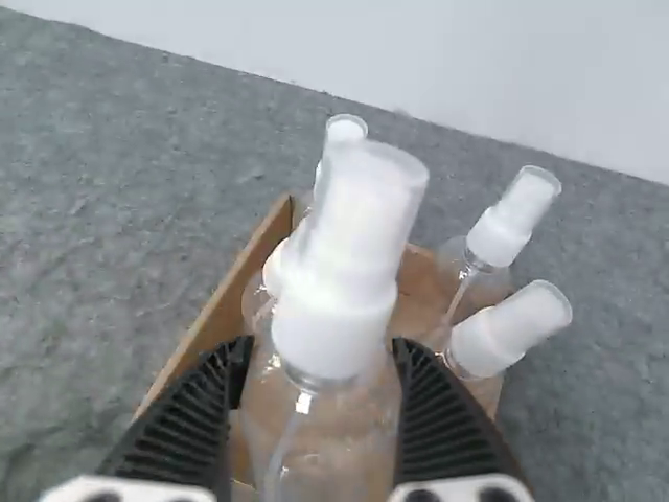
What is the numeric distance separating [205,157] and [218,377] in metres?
0.328

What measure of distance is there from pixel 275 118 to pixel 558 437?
348mm

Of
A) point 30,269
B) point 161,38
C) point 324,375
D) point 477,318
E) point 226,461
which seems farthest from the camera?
point 161,38

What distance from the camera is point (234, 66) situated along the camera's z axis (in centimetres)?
46.9

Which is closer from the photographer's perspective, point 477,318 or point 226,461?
point 226,461

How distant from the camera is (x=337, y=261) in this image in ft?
0.307

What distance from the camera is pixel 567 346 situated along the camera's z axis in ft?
1.169

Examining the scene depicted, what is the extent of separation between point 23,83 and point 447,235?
39.8 centimetres

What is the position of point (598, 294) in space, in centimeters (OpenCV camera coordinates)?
(20.7, 3.5, 38.6)

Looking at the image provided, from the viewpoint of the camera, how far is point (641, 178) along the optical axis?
0.467 meters

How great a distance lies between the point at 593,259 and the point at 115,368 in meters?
0.379

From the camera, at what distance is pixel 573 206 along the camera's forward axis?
43.6cm

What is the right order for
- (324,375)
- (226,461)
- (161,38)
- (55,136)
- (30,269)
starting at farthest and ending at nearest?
(161,38), (55,136), (30,269), (324,375), (226,461)

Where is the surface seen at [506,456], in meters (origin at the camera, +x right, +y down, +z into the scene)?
(0.030, 0.038, 0.089)

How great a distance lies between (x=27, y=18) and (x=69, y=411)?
0.407 meters

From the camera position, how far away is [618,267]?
404mm

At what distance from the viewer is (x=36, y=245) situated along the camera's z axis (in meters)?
0.337

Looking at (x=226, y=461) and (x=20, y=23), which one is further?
(x=20, y=23)

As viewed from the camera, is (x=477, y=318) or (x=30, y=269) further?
(x=30, y=269)

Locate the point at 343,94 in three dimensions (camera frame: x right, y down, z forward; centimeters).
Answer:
(-0.1, -15.5, 46.7)

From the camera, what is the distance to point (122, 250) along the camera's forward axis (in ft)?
1.133

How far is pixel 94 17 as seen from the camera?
1.510ft

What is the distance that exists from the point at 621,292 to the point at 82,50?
53.4 cm
